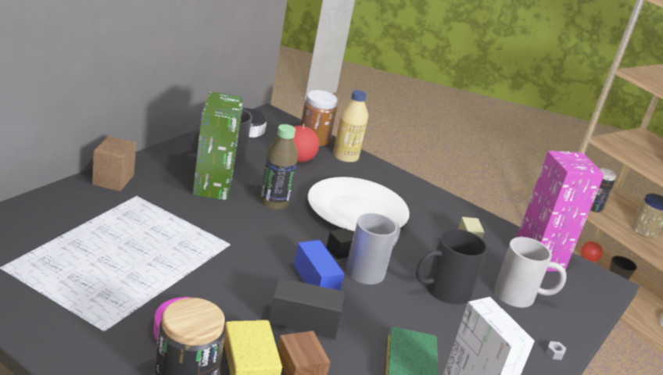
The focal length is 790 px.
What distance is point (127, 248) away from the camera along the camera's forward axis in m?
1.28

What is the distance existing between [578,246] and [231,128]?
1.82 meters

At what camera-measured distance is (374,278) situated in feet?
4.32

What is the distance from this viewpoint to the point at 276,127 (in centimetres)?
176.2

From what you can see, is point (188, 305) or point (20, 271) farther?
point (20, 271)

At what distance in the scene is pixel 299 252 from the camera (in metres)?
1.30

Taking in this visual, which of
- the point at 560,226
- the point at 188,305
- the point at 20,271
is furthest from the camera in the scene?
the point at 560,226

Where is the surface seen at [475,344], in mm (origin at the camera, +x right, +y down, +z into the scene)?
(187, 204, 1022)

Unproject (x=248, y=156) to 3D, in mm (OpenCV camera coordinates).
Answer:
(-171, -63, 1624)

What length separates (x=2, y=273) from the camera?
1176 mm

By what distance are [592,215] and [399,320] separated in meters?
1.50

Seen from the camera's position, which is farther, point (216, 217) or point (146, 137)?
point (146, 137)

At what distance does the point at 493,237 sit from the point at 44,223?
816 millimetres

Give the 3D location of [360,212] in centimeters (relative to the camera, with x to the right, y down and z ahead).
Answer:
(5.6, 4.8, 150.6)

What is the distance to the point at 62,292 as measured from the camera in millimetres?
1164

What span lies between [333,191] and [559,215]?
0.43 metres

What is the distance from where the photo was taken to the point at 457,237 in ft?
4.40

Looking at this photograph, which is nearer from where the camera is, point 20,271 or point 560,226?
point 20,271

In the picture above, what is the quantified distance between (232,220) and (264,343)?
365 mm

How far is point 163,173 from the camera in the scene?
4.946ft

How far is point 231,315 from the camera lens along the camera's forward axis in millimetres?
1190

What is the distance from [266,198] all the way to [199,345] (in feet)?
1.66

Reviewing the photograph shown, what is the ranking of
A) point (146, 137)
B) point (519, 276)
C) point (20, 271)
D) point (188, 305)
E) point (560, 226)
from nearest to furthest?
point (188, 305) < point (20, 271) < point (519, 276) < point (560, 226) < point (146, 137)
